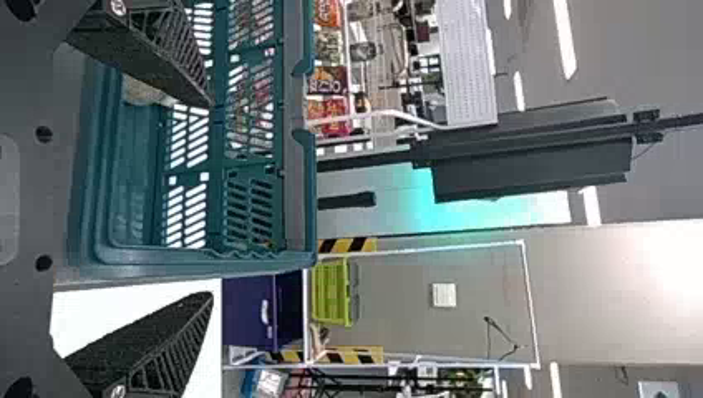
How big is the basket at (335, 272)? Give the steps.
Actual size ≈ 32.9 cm
Edges: (335, 259), (335, 324)
Size in pixels = 324 − 259 = 65 px
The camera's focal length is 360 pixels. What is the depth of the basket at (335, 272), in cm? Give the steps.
Distance = focal length × actual size ÷ size in pixels = 360 × 32.9 ÷ 65 = 182.2 cm
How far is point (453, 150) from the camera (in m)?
1.35
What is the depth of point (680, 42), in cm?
235.6
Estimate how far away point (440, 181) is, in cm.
143.3
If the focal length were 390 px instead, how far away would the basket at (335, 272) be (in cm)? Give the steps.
Distance = focal length × actual size ÷ size in pixels = 390 × 32.9 ÷ 65 = 197.4 cm
